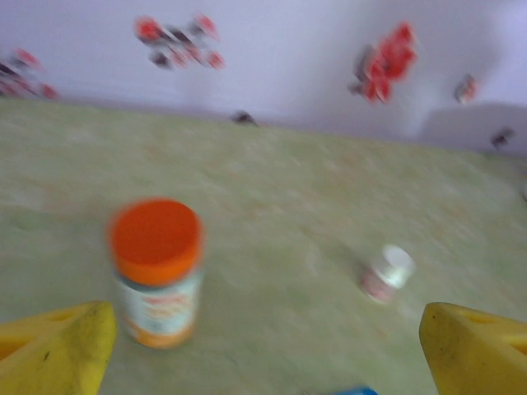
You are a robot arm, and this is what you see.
**Question:** How wide does the pill bottle at [156, 238] measure (cm)?
**Answer:** 4.9 centimeters

**Question:** How much distance separates the camera from the pill bottle at [156, 238] (cm)?
**Answer:** 18.0 centimeters

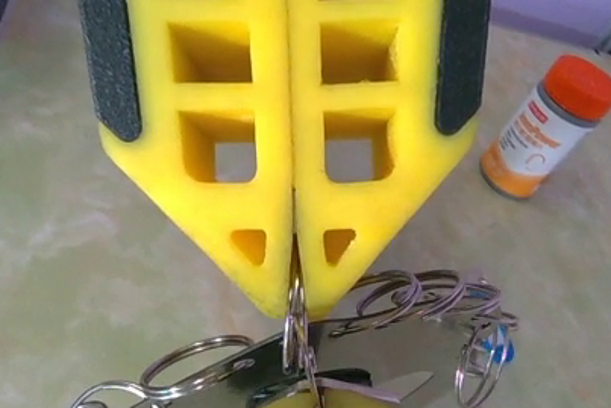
**Question:** How wide does the orange-capped bottle at [576, 93] measure (cm)?
**Answer:** 4.7 centimeters

**Question:** How much distance separates the camera from the orange-capped bottle at [576, 93] (cm)?
**Answer:** 40.5 centimeters

